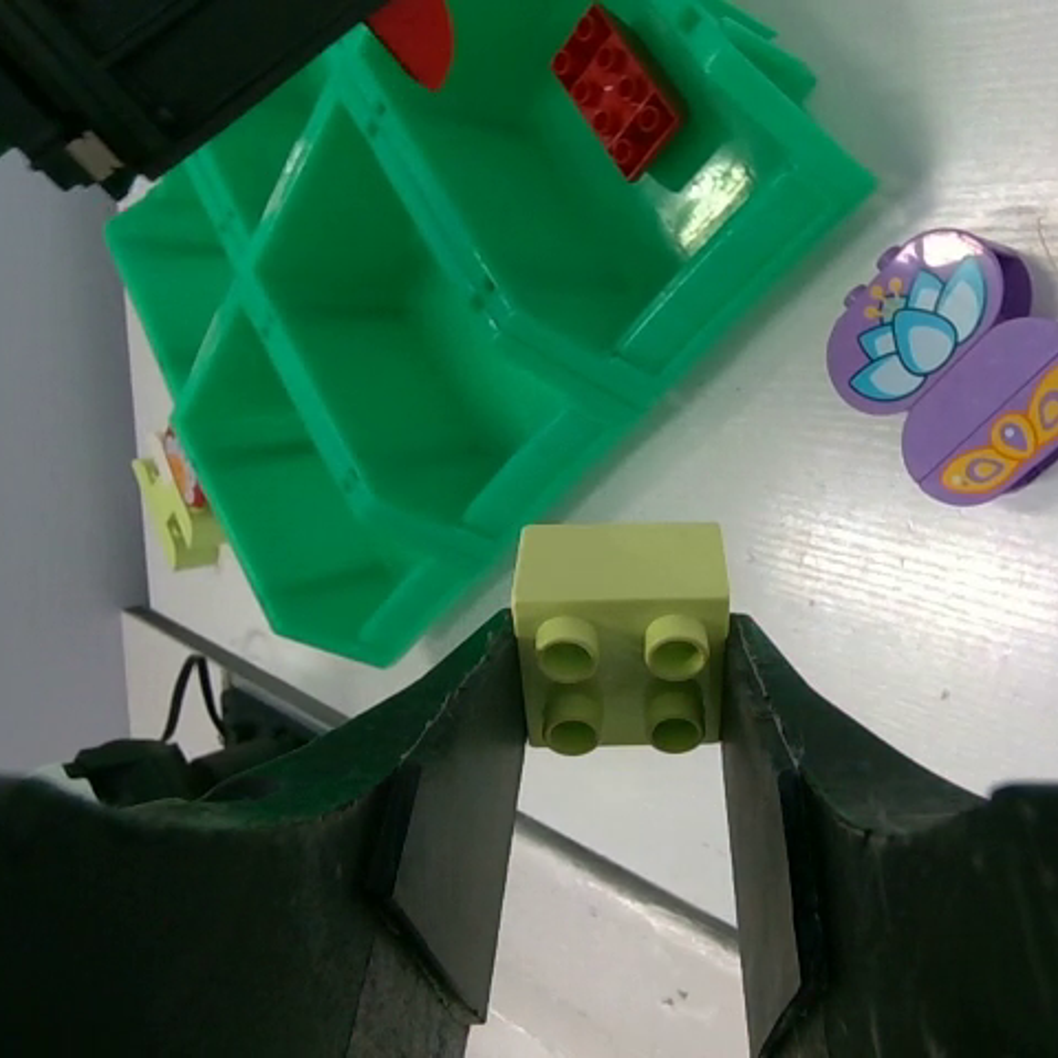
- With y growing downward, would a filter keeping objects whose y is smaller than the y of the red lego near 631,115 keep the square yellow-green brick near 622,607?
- no
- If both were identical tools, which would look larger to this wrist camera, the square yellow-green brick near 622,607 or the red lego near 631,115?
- the square yellow-green brick
